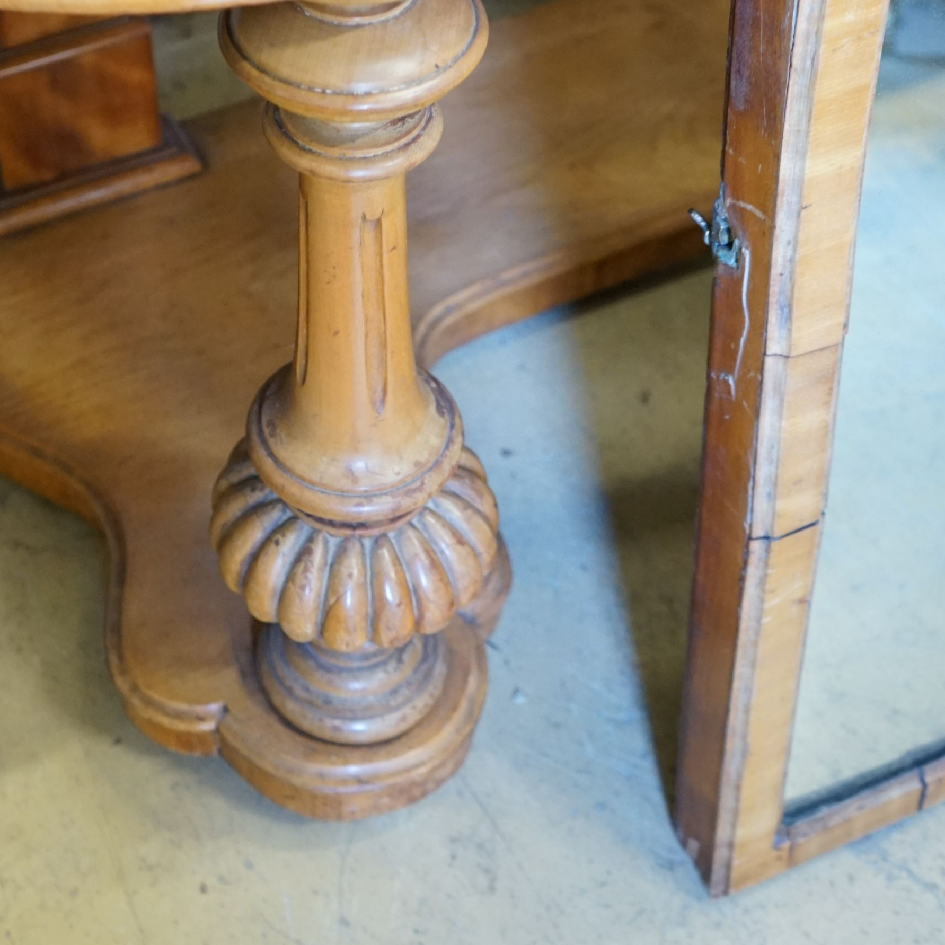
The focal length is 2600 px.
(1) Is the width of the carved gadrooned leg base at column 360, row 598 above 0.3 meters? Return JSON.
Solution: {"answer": false}
